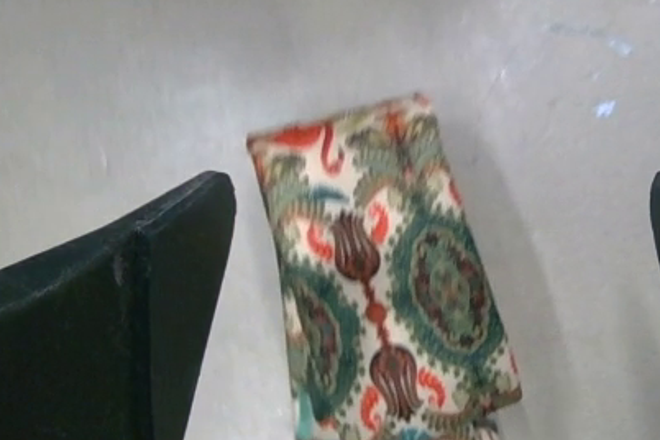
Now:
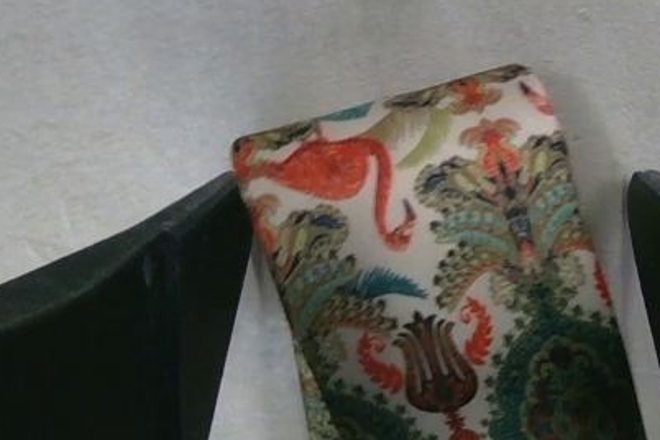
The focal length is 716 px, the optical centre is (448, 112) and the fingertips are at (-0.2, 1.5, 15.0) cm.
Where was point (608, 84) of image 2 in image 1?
[492, 123]
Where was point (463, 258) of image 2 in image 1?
[371, 178]
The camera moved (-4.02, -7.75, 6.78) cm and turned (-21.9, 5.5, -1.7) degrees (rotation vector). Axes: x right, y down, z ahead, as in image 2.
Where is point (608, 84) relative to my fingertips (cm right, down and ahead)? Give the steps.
Match in image 1: (492, 123)
Lens distortion: small
Without the rotation = (492, 123) rotated by (21.9, -5.5, 1.7) degrees = (427, -163)
Parallax in y = -163 − 84 = -247 px
Pixels from centre = -163 − 112 = -275 px
Depth = (focal length × move down − pixels from centre × move ahead) ÷ parallax = (716 × (-7.75) − (-275) × 6.78) ÷ (-247) = (-5549 − (-1864.5)) ÷ (-247) = -3684.5 ÷ (-247) = 14.9 cm
Right of the camera = (x − centre x) × depth ÷ focal length = (608 − 448) × 14.9 ÷ 716 = 3.3 cm
Down from the camera = (y − centre y) × depth ÷ focal length = (84 − 112) × 14.9 ÷ 716 = -0.6 cm
Offset = (right, down, depth) − fingertips = (3.3, -0.6, 14.9) − (-0.2, 1.5, 15.0) = (3.5, -2.1, -0.1) cm
Would the fingertips close on that exact spot? no
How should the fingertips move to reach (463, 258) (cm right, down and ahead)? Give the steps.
Match in image 1: (371, 178)
Lens distortion: small
Without the rotation = (371, 178) rotated by (21.9, -5.5, 1.7) degrees = (297, -107)
Parallax in y = -107 − 258 = -365 px
Pixels from centre = -107 − 112 = -219 px
Depth = (focal length × move down − pixels from centre × move ahead) ÷ parallax = (716 × (-7.75) − (-219) × 6.78) ÷ (-365) = (-5549 − (-1484.82)) ÷ (-365) = -4064.18 ÷ (-365) = 11.1 cm
Right of the camera = (x − centre x) × depth ÷ focal length = (463 − 448) × 11.1 ÷ 716 = 0.2 cm
Down from the camera = (y − centre y) × depth ÷ focal length = (258 − 112) × 11.1 ÷ 716 = 2.3 cm
Offset = (right, down, depth) − fingertips = (0.2, 2.3, 11.1) − (-0.2, 1.5, 15.0) = (0.4, 0.8, -3.9) cm
Would the fingertips close on that exact spot? no
